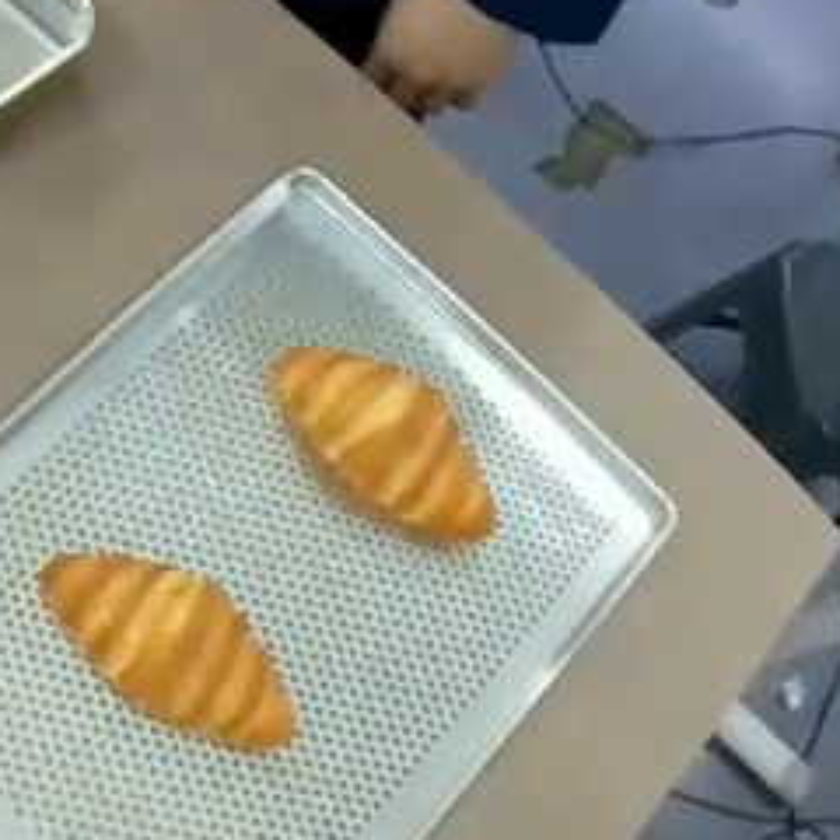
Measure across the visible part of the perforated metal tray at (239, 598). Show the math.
Actual span ≈ 30.8 cm
Edges: (30, 400), (453, 799)
Apparent span = √((453 - 30)² + (799 - 400)²) = 581 px
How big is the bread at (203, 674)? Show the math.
Actual span ≈ 13.5 cm
Edges: (83, 553), (276, 747)
Apparent span = √((276 - 83)² + (747 - 553)²) = 274 px
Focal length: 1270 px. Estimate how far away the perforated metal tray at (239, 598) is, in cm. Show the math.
Distance = focal length × actual span / apparent span = 1270 × 30.8 / 581 = 67.3 cm
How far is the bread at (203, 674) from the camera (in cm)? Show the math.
Distance = focal length × actual span / apparent span = 1270 × 13.5 / 274 = 62.6 cm
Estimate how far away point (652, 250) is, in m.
1.868
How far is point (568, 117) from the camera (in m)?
1.901
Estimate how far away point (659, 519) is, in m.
0.724
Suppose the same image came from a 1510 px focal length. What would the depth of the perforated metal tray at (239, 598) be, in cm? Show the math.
Distance = focal length × actual span / apparent span = 1510 × 30.8 / 581 = 80.0 cm
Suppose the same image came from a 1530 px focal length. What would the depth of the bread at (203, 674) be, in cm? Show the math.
Distance = focal length × actual span / apparent span = 1530 × 13.5 / 274 = 75.4 cm
